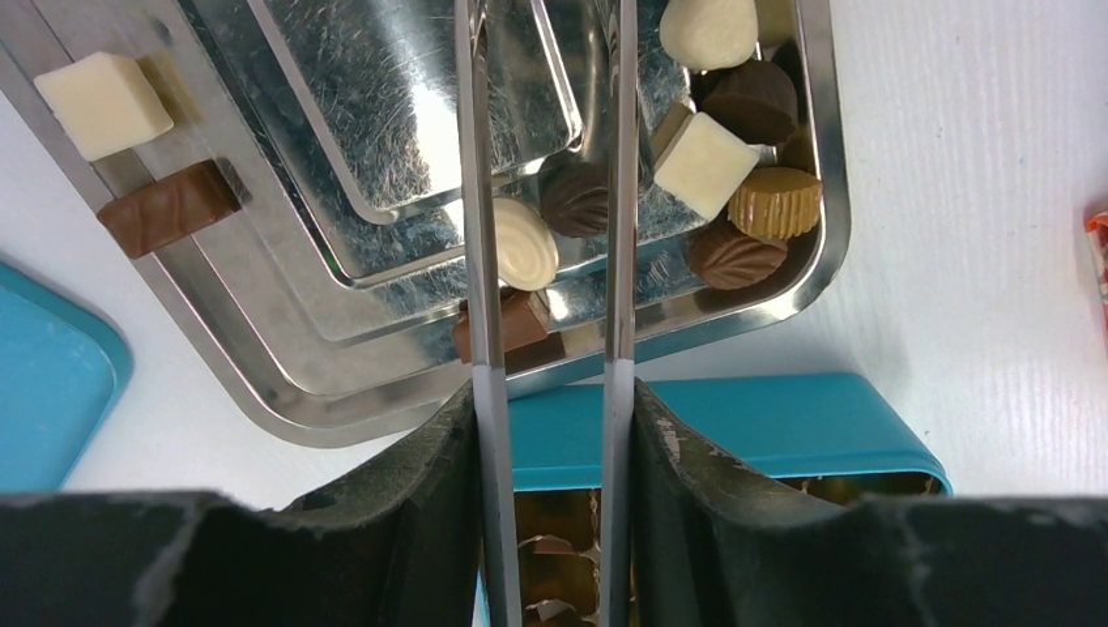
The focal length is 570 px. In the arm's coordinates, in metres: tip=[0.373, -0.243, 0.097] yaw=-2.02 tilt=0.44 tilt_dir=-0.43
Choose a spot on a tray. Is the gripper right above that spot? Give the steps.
Tray: at (310, 294)
Going straight down, the gripper lands at: (558, 279)
Error right in the image: about -0.100 m
Error up in the image: about -0.008 m
Image right, in the arm's axes = (cos(yaw), sin(yaw)) = (cos(-2.02), sin(-2.02)) = (-0.434, -0.901)
Image up, in the arm's axes = (-sin(yaw), cos(yaw)) = (0.901, -0.434)
Move = error right * image right + error up * image up = -0.100 * (-0.434, -0.901) + (-0.008) * (0.901, -0.434) = (0.036, 0.094) m
Goal = tip + move = (0.373, -0.243) + (0.036, 0.094) = (0.409, -0.149) m
Distance to move = sqrt(0.036^2 + 0.094^2) = 0.101 m
Lined up (within 0.02 m)? 0.101 >= 0.02, so no
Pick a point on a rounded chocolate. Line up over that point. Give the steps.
Rounded chocolate: at (732, 257)
Going straight down, the gripper lands at: (558, 279)
Error right in the image: about 0.065 m
Error up in the image: about 0.011 m
Image right, in the arm's axes = (cos(yaw), sin(yaw)) = (cos(-2.02), sin(-2.02)) = (-0.434, -0.901)
Image up, in the arm's axes = (-sin(yaw), cos(yaw)) = (0.901, -0.434)
Move = error right * image right + error up * image up = 0.065 * (-0.434, -0.901) + 0.011 * (0.901, -0.434) = (-0.018, -0.063) m
Goal = tip + move = (0.373, -0.243) + (-0.018, -0.063) = (0.355, -0.306) m
Distance to move = sqrt((-0.018)^2 + (-0.063)^2) = 0.066 m
Lined up before the move (within 0.02 m)? 0.066 >= 0.02, so no
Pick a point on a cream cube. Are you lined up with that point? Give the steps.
Cream cube: at (98, 92)
Going straight down, the gripper lands at: (558, 279)
Error right in the image: about -0.144 m
Error up in the image: about 0.071 m
Image right, in the arm's axes = (cos(yaw), sin(yaw)) = (cos(-2.02), sin(-2.02)) = (-0.434, -0.901)
Image up, in the arm's axes = (-sin(yaw), cos(yaw)) = (0.901, -0.434)
Move = error right * image right + error up * image up = -0.144 * (-0.434, -0.901) + 0.071 * (0.901, -0.434) = (0.126, 0.099) m
Goal = tip + move = (0.373, -0.243) + (0.126, 0.099) = (0.499, -0.144) m
Distance to move = sqrt(0.126^2 + 0.099^2) = 0.160 m
Lined up (within 0.02 m)? 0.160 >= 0.02, so no
